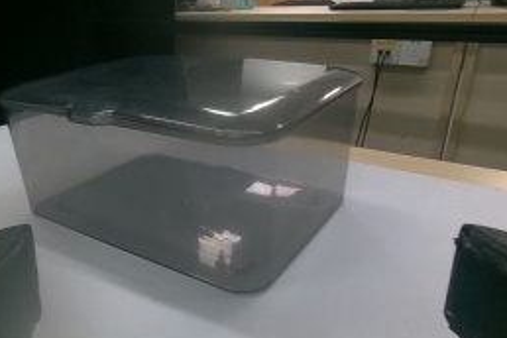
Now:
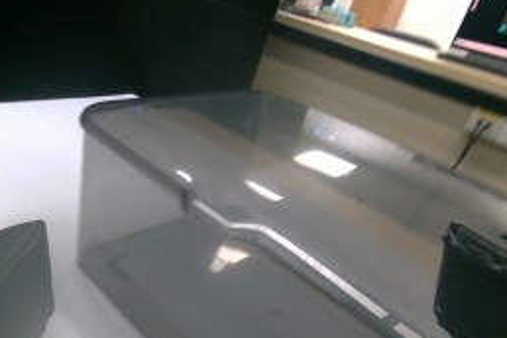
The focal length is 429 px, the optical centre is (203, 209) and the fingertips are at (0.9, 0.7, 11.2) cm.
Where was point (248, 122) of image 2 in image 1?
[133, 68]
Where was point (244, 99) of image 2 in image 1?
[132, 61]
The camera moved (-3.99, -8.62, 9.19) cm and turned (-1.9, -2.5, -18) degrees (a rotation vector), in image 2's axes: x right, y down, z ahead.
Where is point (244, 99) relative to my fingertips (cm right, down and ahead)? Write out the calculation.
In image 1: (132, 61)
Lens distortion: small
Corrected for the turn = (132, 61) rotated by (1.9, 2.5, 18) degrees = (202, 34)
Disparity in y = 34 - 99 = -65 px
Pixels from centre = 34 - 209 = -175 px
Depth = (focal length * move down - pixels from centre * move ahead) / disparity = (429 * (-8.62) - (-175) * 9.19) / (-65) = (-3697.98 - (-1608.25)) / (-65) = -2089.73 / (-65) = 32.1 cm
Right of the camera = (x - centre x) * depth / focal length = (244 - 203) * 32.1 / 429 = 3.1 cm
Down from the camera = (y - centre y) * depth / focal length = (99 - 209) * 32.1 / 429 = -8.2 cm
Offset = (right, down, depth) - fingertips = (3.1, -8.2, 32.1) - (0.9, 0.7, 11.2) = (2.2, -8.9, 20.9) cm
Between the fingers? no
